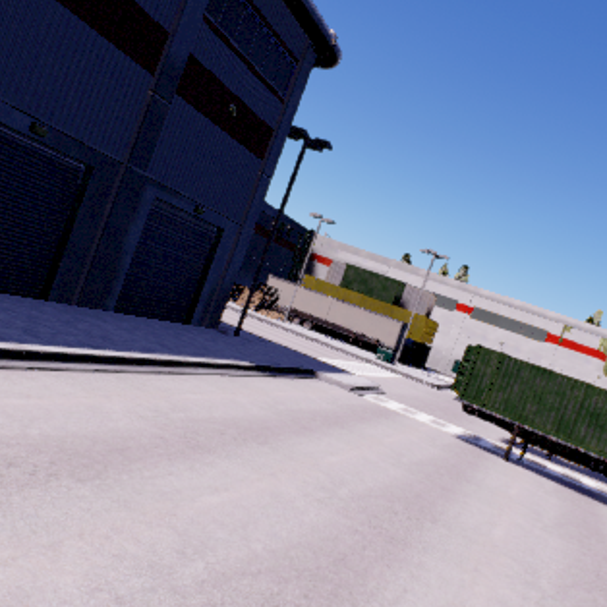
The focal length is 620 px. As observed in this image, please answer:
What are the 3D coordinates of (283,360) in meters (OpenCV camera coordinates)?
(-0.72, 2.43, 26.20)

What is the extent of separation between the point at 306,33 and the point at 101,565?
81.9 feet

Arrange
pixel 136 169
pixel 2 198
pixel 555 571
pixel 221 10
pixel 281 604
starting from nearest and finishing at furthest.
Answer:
pixel 281 604
pixel 555 571
pixel 2 198
pixel 136 169
pixel 221 10

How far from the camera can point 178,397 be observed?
1431 centimetres

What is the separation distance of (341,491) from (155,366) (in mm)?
7295

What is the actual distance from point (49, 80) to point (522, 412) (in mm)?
17957

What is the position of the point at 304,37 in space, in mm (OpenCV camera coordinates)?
(206, -11820, 28147)

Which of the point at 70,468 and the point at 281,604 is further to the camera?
the point at 70,468

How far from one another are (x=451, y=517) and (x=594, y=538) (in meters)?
4.91

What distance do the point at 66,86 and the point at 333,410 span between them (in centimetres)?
1218

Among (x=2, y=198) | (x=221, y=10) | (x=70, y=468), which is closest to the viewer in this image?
(x=70, y=468)

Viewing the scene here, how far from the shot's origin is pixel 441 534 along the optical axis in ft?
34.6

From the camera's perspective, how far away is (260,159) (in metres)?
28.2

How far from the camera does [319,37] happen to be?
26.9m

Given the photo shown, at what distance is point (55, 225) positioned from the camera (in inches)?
789

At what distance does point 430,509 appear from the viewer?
11.9 metres

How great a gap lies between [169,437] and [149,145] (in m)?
13.4

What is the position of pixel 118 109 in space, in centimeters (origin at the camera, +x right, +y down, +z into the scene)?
(-562, -603, 2029)

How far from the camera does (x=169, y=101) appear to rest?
71.4 ft

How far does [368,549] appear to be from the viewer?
8728mm

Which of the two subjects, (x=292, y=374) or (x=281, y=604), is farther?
(x=292, y=374)

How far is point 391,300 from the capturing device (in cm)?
6462

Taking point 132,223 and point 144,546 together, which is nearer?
point 144,546
